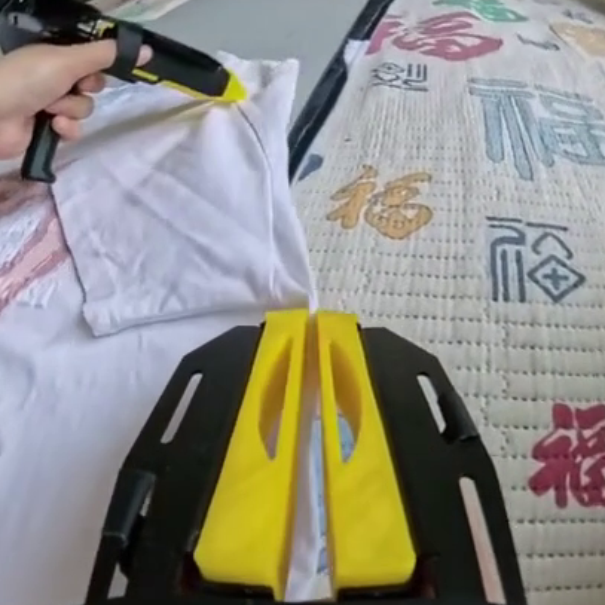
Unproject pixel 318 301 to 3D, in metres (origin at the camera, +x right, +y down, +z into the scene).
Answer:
(0.012, -0.001, 0.296)

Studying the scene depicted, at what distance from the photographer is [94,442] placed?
0.757 ft

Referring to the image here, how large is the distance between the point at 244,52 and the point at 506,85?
39.5cm

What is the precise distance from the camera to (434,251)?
1.014 ft

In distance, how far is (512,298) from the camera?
0.900 feet

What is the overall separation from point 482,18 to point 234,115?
59.7 centimetres

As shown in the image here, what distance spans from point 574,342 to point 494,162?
20.2 cm

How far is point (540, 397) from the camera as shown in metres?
0.227

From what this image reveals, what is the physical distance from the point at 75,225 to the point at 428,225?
322 millimetres

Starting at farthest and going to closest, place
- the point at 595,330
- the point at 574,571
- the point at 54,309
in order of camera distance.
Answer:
the point at 54,309 → the point at 595,330 → the point at 574,571

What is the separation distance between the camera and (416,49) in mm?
562

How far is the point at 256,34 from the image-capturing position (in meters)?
0.663

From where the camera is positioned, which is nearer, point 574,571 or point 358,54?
point 574,571

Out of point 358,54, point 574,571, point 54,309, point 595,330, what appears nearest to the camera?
point 574,571

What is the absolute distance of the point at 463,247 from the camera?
1.008ft

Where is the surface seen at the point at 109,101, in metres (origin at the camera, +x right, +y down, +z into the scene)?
(-0.291, -0.306, 0.559)

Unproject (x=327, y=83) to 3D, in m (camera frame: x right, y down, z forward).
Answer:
(0.031, -0.273, 0.486)

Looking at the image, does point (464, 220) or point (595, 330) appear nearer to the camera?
point (595, 330)

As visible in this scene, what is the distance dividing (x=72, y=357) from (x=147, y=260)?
0.315 ft

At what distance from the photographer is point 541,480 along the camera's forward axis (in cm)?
19.7

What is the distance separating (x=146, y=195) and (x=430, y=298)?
0.272 meters

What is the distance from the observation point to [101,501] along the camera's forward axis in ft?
0.681

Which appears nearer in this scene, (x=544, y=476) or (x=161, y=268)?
(x=544, y=476)
